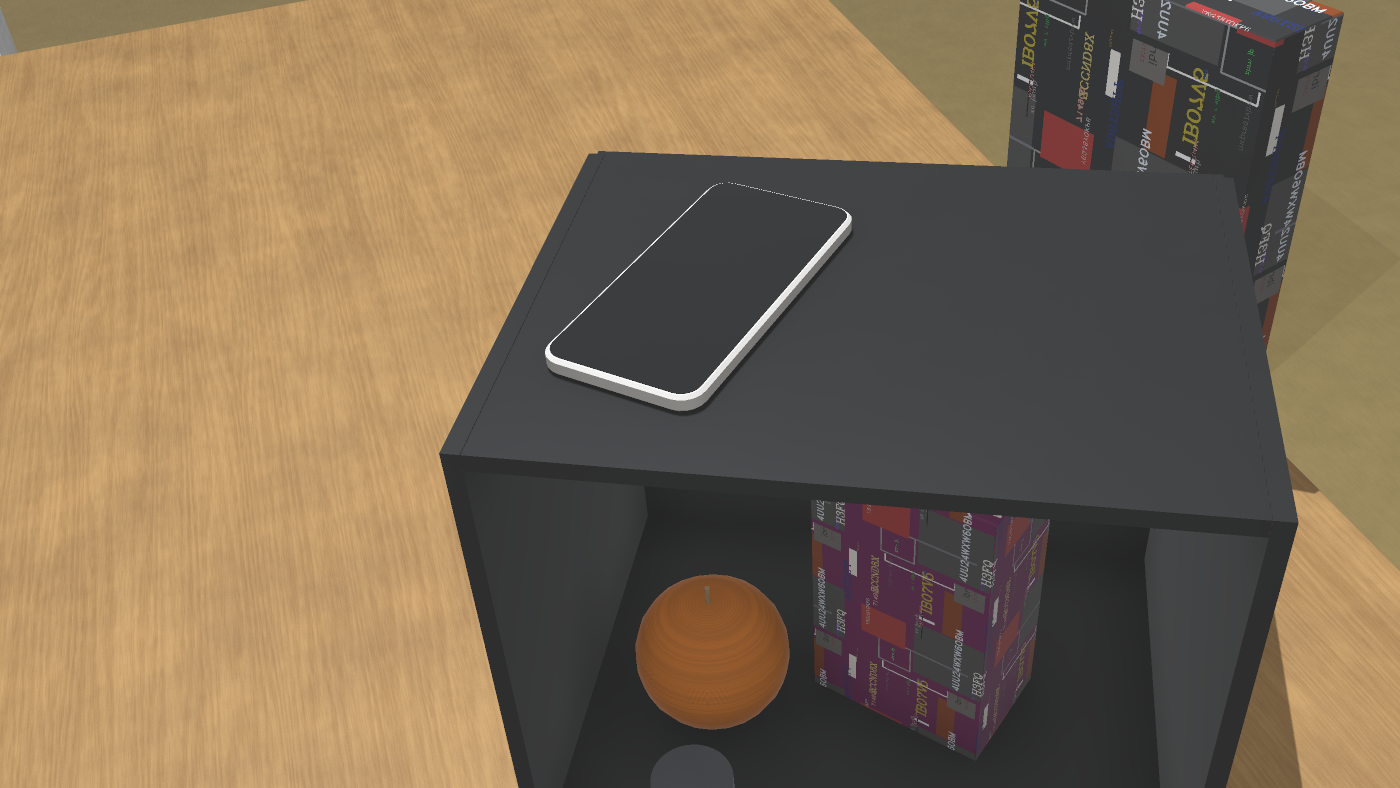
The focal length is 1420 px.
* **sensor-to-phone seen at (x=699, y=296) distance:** 58.5 cm
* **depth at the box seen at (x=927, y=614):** 66.0 cm
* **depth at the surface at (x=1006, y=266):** 60.3 cm
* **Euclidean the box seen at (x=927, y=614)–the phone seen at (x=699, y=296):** 19.2 cm
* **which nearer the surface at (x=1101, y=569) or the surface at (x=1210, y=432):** The surface at (x=1210, y=432)
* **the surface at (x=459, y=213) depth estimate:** 115.7 cm
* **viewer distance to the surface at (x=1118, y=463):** 50.3 cm
